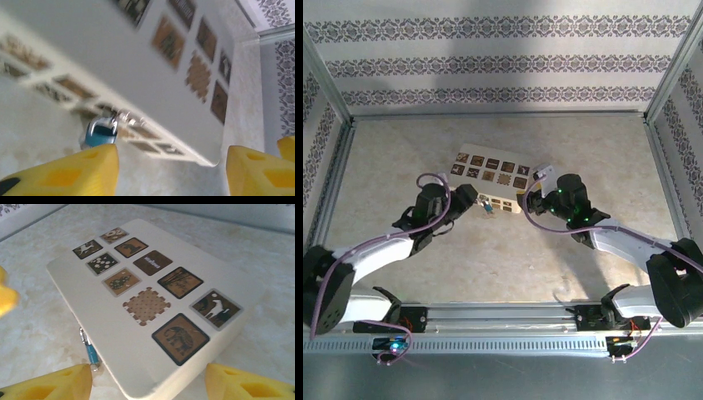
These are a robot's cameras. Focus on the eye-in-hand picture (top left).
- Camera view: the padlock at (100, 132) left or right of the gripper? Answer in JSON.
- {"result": "left"}
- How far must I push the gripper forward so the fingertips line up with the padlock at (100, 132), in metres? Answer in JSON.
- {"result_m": 0.076}
